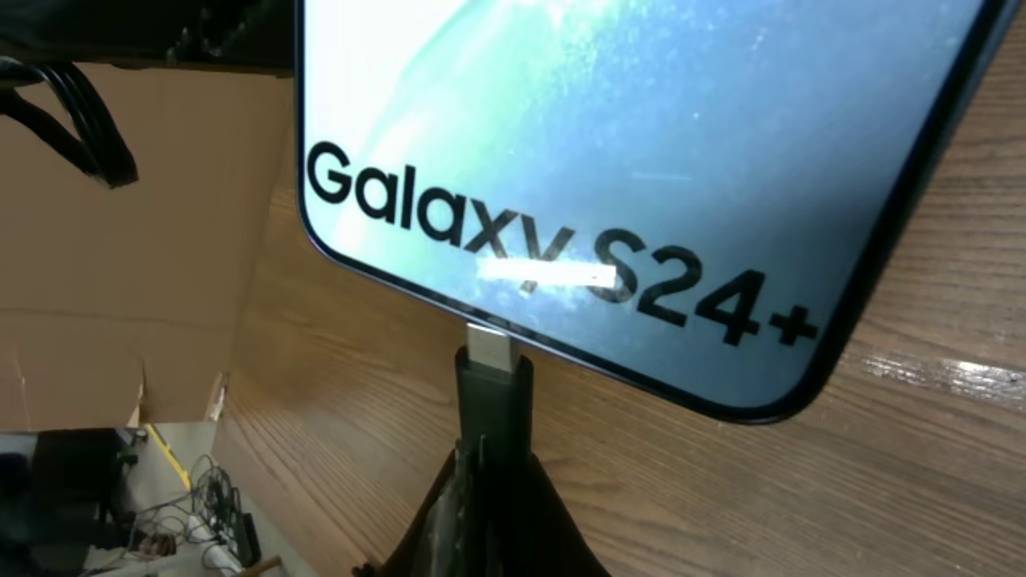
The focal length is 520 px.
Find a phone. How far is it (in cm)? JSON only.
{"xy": [621, 173], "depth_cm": 6.1}
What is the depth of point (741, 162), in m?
0.056
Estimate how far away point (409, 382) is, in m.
0.543
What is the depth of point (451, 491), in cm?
7.5
